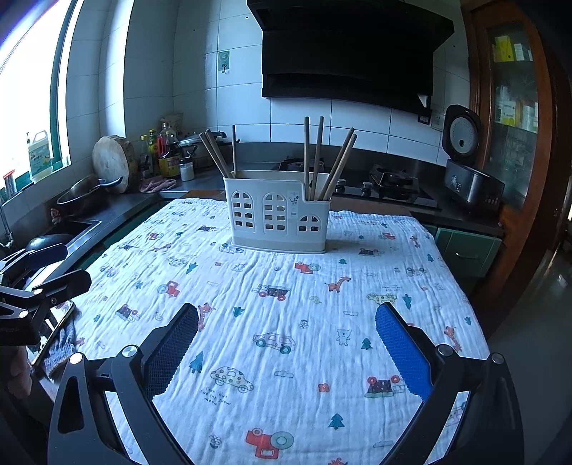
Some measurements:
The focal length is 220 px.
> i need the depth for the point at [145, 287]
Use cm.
33 centimeters
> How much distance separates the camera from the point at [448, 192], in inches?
32 inches
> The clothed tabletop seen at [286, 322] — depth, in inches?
11 inches
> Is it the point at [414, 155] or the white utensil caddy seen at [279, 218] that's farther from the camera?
the point at [414, 155]
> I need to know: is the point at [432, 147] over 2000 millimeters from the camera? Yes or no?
no
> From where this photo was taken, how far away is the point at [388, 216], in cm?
58 centimeters
